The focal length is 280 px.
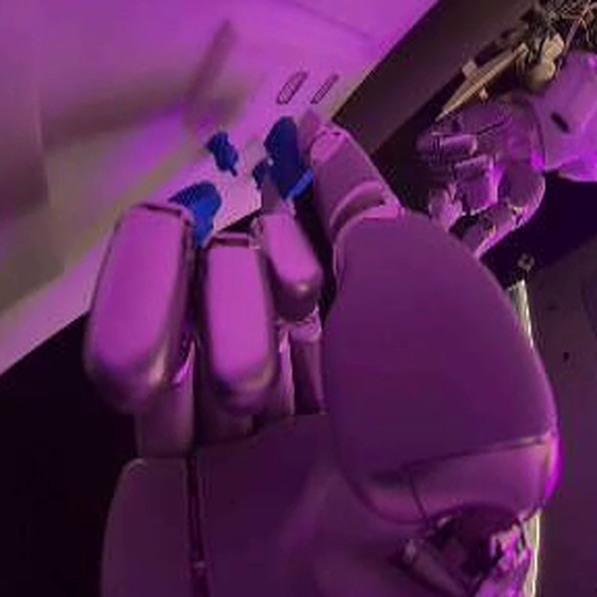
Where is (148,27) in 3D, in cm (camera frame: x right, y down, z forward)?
(-4.8, -6.1, 6.1)

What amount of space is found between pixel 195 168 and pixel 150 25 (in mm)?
103

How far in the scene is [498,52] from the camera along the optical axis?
98.5 centimetres

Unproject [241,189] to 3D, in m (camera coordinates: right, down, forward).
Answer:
(-0.054, -0.079, 0.248)

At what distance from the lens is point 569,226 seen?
185.6cm

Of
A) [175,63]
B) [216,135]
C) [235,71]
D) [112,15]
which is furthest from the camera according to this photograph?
[216,135]

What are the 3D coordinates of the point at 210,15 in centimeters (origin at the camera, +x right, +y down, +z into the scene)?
(-3.3, -7.4, 7.2)

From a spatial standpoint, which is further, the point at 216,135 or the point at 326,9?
the point at 216,135

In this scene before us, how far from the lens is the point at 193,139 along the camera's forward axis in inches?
5.24

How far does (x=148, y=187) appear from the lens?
14.0 cm

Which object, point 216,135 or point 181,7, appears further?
point 216,135

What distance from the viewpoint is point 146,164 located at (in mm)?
121

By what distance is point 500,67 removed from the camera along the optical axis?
3.255 ft

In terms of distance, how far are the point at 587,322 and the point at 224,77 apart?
285.6 cm

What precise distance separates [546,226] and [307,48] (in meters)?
3.049

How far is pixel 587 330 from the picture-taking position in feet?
5.062

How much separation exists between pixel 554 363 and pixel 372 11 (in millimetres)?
2745

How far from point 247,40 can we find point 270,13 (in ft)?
0.041

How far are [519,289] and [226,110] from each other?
3.129 meters

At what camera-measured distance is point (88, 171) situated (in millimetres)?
91

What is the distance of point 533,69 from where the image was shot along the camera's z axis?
889 millimetres

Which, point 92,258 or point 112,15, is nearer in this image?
point 112,15

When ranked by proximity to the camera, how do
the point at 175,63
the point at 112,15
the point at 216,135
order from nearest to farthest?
1. the point at 112,15
2. the point at 175,63
3. the point at 216,135
